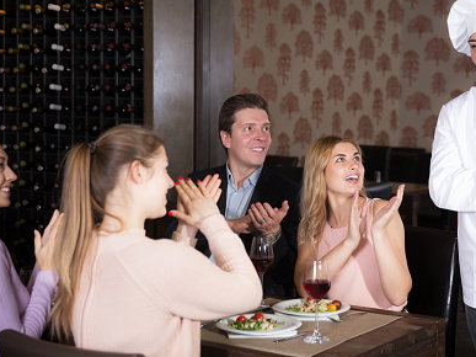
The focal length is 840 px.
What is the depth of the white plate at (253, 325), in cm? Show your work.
Edges: (216, 324), (301, 323)
Physical span: about 21.5 cm
Span in pixels = sqrt((301 - 216)^2 + (324 - 323)^2) = 85 px
Distance = focal length * physical span / span in pixels = 840 * 21.5 / 85 = 212.5 cm
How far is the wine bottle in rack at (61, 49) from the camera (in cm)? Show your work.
Edges: (50, 47), (71, 49)
Physical span: about 11.7 cm
Span in pixels = sqrt((71 - 50)^2 + (49 - 47)^2) = 21 px
Distance = focal length * physical span / span in pixels = 840 * 11.7 / 21 = 468.0 cm
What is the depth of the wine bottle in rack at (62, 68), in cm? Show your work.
Edges: (50, 66), (71, 70)
Physical span: about 11.7 cm
Span in pixels = sqrt((71 - 50)^2 + (70 - 66)^2) = 21 px
Distance = focal length * physical span / span in pixels = 840 * 11.7 / 21 = 468.0 cm
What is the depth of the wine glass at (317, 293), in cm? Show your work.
Edges: (317, 259), (317, 343)
Physical span: about 20.8 cm
Span in pixels = 343 - 259 = 84 px
Distance = focal length * physical span / span in pixels = 840 * 20.8 / 84 = 208.0 cm
